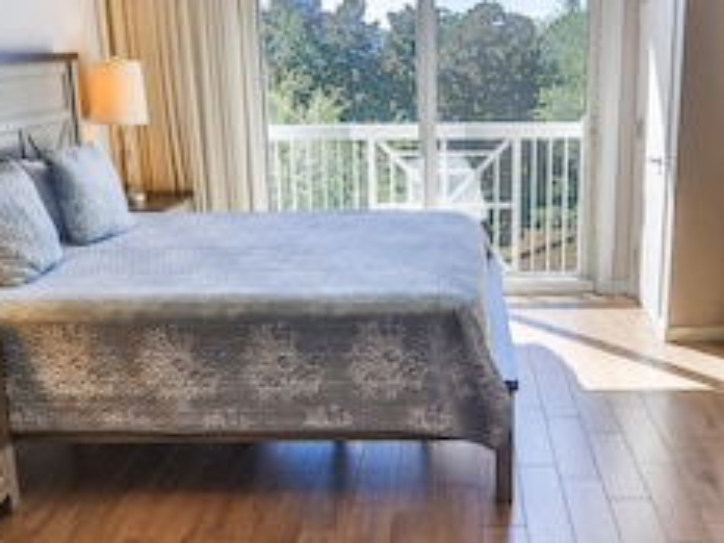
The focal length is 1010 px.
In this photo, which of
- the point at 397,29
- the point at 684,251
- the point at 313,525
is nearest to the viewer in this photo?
the point at 313,525

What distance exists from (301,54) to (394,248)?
2436mm

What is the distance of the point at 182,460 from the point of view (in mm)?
3806

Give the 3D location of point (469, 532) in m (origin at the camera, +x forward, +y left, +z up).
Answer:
(3.12, -0.34, -0.82)

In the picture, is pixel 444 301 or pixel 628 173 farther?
pixel 628 173

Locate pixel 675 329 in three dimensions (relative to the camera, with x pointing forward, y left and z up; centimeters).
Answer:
(505, -160, -30)

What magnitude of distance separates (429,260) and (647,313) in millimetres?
2238

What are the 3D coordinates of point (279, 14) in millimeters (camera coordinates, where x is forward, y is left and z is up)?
(6018, 461, 1470)

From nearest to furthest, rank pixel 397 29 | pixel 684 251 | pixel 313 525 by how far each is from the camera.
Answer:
pixel 313 525, pixel 684 251, pixel 397 29

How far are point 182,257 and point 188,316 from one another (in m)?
0.69

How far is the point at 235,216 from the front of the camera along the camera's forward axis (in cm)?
478

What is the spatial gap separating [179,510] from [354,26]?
3.46m

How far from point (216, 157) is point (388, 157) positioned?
3.36 feet

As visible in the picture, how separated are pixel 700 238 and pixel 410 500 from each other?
2368 mm

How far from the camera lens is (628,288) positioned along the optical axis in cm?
599

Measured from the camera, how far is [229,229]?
4.50m

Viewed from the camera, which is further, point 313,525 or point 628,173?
point 628,173

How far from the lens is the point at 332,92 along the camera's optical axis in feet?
20.0

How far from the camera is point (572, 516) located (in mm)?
3189

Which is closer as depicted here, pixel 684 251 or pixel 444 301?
pixel 444 301

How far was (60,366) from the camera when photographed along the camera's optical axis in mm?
3390

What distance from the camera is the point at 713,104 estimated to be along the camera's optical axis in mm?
4795

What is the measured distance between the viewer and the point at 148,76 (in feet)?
19.1
